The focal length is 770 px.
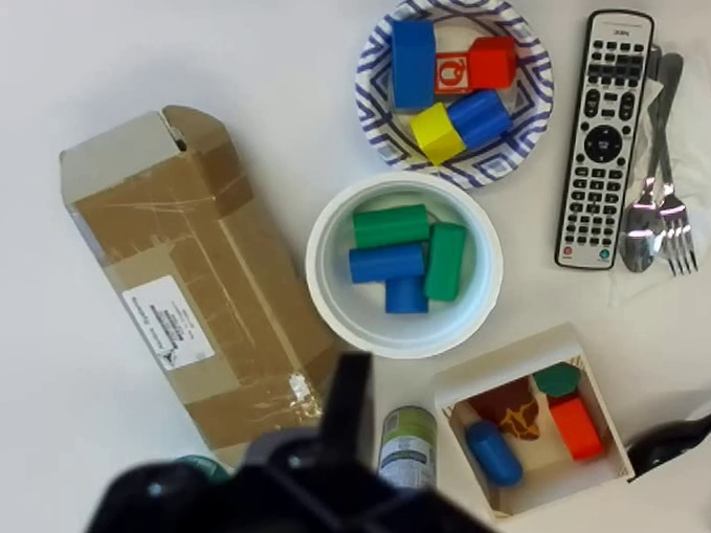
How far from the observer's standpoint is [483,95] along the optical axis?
1.962ft

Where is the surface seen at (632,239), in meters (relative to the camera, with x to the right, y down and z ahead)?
(0.238, -0.024, 0.641)

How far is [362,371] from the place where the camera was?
0.476 feet

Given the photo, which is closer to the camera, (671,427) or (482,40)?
(482,40)

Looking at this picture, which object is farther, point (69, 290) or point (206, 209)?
point (69, 290)

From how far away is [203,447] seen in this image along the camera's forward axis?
0.743 metres

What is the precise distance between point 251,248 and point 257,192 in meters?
0.070

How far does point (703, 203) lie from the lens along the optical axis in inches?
24.68

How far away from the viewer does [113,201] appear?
601 mm

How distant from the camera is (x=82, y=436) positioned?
0.752 metres

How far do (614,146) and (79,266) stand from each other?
1.536ft

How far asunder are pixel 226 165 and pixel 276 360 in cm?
15.7

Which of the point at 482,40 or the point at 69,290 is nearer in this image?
the point at 482,40

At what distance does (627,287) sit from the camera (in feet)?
2.164

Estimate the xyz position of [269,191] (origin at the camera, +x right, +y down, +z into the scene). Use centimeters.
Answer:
(-7.1, -6.3, 65.9)

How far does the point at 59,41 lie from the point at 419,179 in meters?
0.305

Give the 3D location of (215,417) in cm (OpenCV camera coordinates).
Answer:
(-11.6, 12.7, 65.4)

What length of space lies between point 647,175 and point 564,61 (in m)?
0.117

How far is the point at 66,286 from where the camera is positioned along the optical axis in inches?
27.76

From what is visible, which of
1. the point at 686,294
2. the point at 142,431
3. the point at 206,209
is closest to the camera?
the point at 206,209

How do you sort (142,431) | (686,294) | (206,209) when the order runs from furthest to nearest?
(142,431)
(686,294)
(206,209)

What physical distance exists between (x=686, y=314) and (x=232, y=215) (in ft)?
1.317

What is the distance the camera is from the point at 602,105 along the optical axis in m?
0.604
